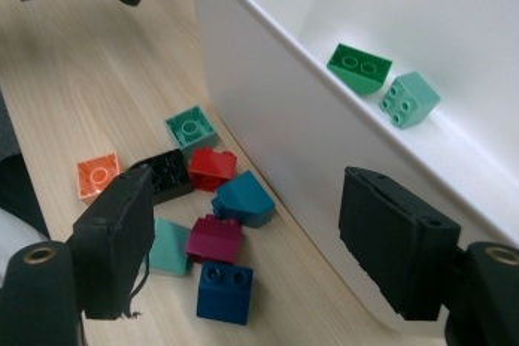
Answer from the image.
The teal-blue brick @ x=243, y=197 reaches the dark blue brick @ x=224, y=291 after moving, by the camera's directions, 1.3 cm to the left, 5.3 cm down and 2.6 cm back.
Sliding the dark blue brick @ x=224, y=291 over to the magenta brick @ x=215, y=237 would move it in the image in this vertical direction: up.
